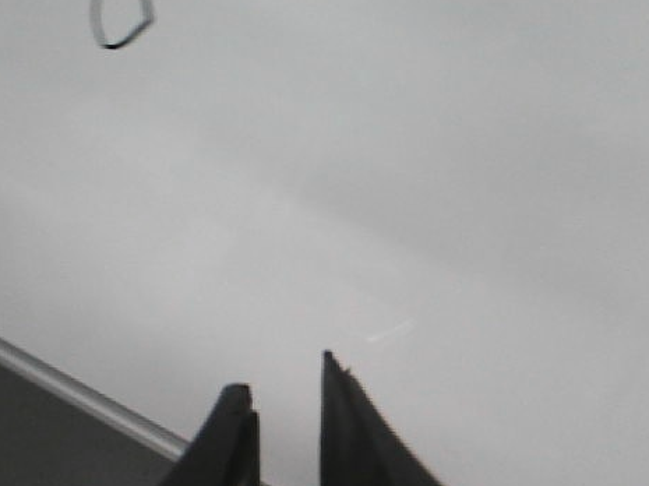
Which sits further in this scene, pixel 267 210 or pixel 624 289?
pixel 267 210

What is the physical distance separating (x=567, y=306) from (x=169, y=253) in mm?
187

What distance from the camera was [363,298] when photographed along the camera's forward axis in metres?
0.315

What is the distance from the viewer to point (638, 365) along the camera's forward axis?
0.930ft

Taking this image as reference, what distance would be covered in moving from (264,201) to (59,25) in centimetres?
12.9

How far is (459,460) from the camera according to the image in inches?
13.03

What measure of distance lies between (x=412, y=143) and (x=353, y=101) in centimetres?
3.0

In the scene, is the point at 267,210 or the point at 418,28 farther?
the point at 267,210

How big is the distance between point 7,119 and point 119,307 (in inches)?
4.54

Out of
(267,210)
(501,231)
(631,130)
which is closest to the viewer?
(631,130)

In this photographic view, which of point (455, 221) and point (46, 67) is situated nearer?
point (455, 221)

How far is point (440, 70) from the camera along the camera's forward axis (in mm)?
268

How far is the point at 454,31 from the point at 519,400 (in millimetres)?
158

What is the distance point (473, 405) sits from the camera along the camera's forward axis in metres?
0.316

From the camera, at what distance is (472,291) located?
0.970ft

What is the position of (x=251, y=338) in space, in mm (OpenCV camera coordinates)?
(-37, 49, 347)

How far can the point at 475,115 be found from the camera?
26.9 centimetres

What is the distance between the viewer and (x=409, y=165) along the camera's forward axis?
285 millimetres

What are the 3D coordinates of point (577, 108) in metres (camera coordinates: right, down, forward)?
(0.091, -0.049, 0.257)

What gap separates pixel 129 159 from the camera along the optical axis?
333 millimetres

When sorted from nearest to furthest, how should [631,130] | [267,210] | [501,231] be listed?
1. [631,130]
2. [501,231]
3. [267,210]

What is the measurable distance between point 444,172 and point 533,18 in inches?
2.55

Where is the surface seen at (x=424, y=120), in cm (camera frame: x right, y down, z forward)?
(4.0, -4.9, 27.7)
